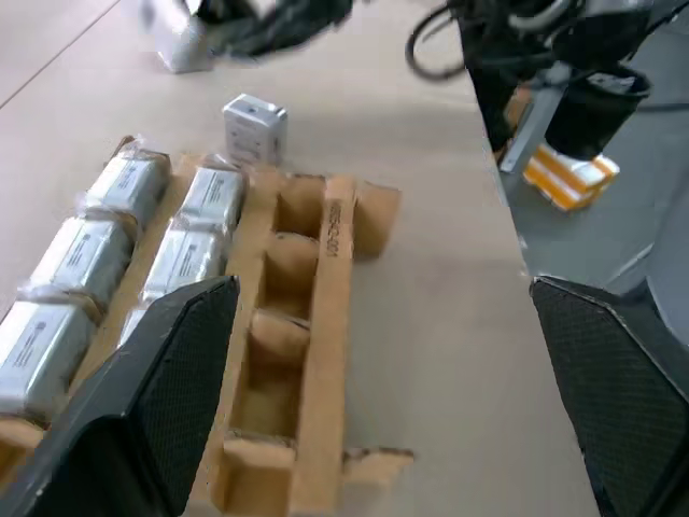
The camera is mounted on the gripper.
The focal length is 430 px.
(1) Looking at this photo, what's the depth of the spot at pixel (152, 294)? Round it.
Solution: Estimated at 7 in.
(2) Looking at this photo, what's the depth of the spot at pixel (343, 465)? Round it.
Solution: Estimated at 6 in.
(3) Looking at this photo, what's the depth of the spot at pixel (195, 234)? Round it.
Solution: Estimated at 8 in.
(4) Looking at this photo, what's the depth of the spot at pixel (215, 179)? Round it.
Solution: Estimated at 9 in.
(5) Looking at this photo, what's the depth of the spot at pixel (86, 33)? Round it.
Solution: Estimated at 15 in.
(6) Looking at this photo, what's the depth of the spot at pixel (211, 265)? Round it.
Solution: Estimated at 7 in.
